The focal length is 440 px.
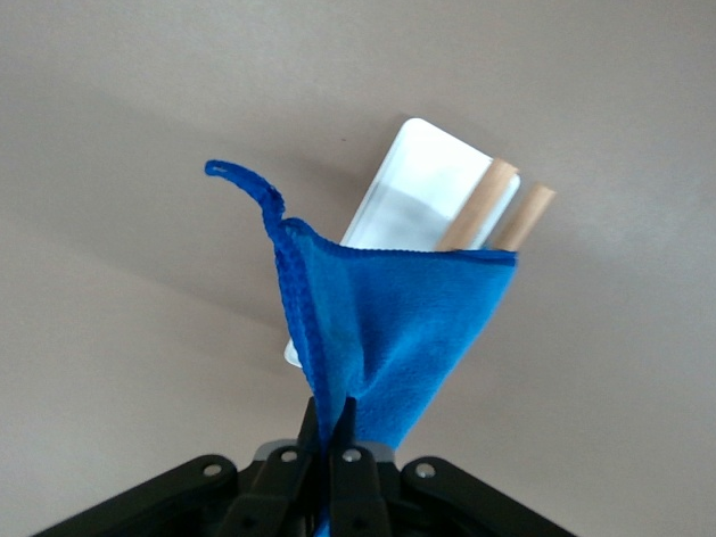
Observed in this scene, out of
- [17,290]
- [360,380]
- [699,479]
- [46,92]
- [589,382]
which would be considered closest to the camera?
[360,380]

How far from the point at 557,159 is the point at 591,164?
3.1 cm

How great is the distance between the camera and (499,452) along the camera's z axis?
1.553ft

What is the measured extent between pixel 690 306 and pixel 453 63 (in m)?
0.33

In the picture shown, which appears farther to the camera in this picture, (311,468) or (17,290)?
(17,290)

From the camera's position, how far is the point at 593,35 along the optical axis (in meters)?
0.33

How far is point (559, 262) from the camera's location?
1.307 feet

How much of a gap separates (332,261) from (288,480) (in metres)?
0.07

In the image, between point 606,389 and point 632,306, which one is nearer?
point 632,306

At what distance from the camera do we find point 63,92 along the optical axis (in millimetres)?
326

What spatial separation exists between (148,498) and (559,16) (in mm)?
386

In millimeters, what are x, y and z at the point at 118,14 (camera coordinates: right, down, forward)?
(-169, -179, 311)

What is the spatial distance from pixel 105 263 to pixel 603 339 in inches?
18.39

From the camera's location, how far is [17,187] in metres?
0.35

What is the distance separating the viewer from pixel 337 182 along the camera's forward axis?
36.2cm

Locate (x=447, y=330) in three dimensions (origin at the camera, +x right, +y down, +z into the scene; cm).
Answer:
(3.7, 2.5, 17.9)

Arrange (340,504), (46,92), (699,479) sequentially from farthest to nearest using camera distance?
(699,479) > (46,92) > (340,504)

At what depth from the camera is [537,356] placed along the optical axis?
43.3 centimetres

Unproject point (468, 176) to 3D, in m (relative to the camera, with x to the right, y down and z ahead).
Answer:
(0.090, -0.074, 0.359)

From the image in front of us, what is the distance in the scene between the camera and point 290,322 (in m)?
0.16

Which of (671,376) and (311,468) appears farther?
(671,376)

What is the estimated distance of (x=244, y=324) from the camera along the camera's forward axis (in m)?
0.40

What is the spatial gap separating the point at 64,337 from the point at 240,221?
0.20 meters
